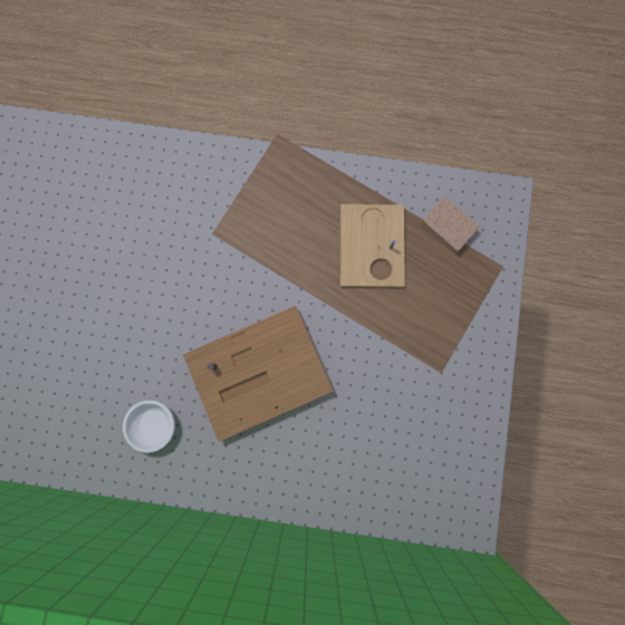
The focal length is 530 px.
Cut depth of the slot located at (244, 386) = 12 mm
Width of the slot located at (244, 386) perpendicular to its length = 21 mm
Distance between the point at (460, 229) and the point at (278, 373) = 415 mm
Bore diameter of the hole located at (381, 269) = 41 mm
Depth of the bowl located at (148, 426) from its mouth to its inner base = 31 mm
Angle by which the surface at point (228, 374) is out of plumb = 90°
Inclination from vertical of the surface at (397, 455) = 90°
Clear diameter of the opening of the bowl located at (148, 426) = 78 mm
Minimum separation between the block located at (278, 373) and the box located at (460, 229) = 277 mm
